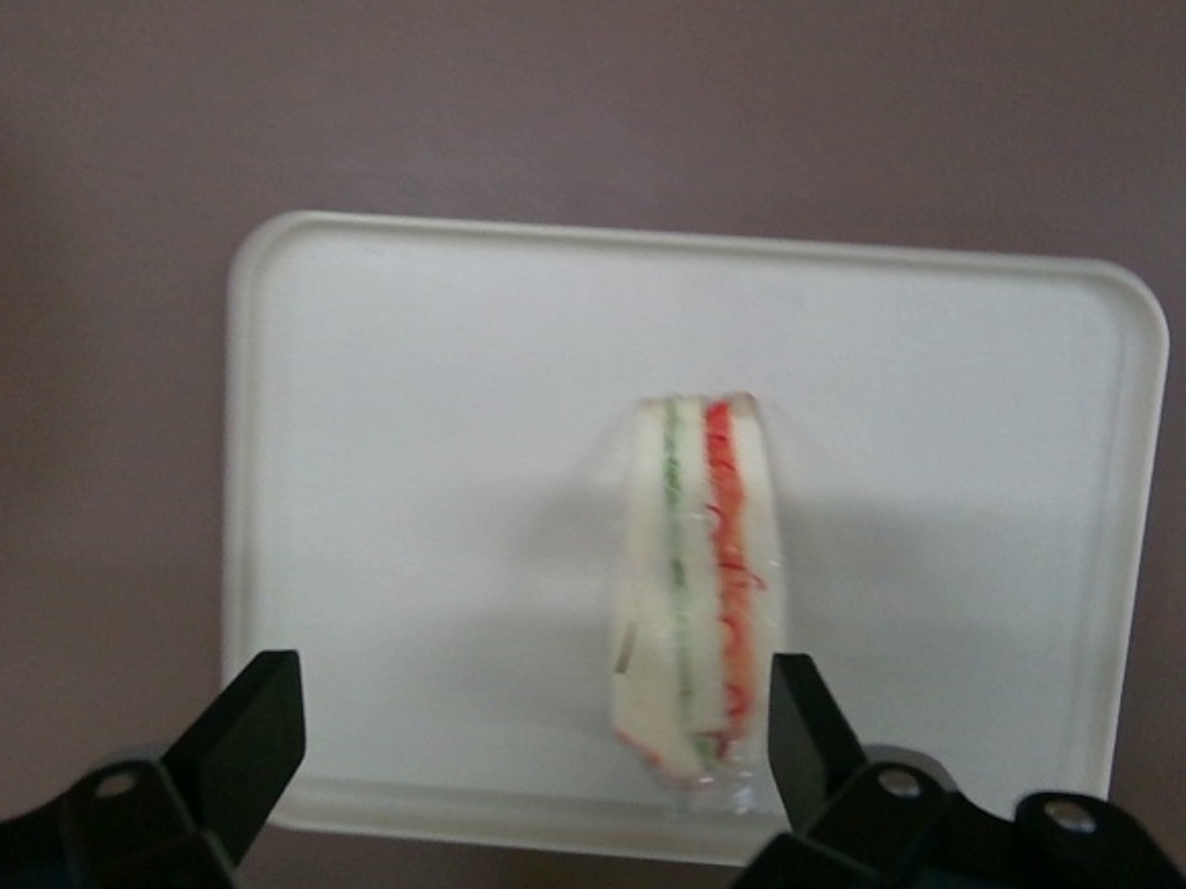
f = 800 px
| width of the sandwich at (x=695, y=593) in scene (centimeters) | 6.2 |
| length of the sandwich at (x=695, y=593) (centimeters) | 14.4 |
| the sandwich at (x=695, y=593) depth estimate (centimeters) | 28.1 |
